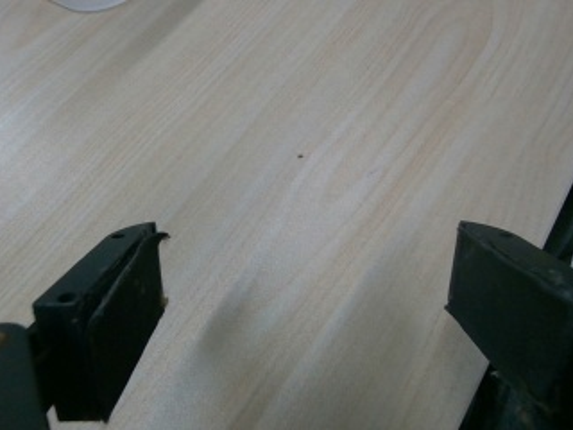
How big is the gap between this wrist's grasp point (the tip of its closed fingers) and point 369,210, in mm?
32

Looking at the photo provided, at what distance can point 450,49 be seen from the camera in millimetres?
161

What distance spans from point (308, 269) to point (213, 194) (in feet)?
0.149

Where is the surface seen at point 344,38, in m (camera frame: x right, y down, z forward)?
(0.025, -0.077, 0.170)

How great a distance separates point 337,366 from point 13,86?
0.189m

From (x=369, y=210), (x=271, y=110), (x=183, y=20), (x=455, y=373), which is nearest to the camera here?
(x=455, y=373)

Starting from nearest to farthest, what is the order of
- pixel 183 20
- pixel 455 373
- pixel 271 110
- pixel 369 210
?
pixel 455 373
pixel 369 210
pixel 271 110
pixel 183 20

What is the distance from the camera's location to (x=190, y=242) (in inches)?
5.38

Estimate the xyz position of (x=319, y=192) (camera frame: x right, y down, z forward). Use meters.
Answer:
(0.012, -0.008, 0.140)

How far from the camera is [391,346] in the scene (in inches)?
4.60

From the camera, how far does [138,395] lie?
0.117 meters

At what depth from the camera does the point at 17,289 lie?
0.135 m

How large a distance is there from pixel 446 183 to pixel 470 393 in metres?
0.067

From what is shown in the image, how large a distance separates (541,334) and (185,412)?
0.095 meters

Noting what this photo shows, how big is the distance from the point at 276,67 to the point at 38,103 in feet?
0.358

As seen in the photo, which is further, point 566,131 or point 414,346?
point 566,131

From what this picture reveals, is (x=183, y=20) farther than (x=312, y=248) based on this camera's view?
Yes

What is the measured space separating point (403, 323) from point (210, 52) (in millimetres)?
139

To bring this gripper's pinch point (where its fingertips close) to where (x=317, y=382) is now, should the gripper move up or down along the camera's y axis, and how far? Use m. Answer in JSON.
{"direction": "down", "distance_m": 0.042}

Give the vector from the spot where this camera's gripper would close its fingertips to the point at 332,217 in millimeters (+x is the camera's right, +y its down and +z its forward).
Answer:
(9, -7, 22)

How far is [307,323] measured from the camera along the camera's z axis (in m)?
0.122

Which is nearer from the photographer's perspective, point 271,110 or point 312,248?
point 312,248

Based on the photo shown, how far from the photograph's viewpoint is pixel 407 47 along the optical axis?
164mm

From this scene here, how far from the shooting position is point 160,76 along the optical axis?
172 millimetres

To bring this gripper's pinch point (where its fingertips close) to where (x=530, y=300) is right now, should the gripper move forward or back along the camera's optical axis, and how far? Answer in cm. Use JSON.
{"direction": "back", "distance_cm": 4.4}

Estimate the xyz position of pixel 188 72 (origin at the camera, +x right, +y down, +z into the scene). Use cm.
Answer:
(-4.3, -6.3, 17.1)

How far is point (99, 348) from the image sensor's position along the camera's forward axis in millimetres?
66
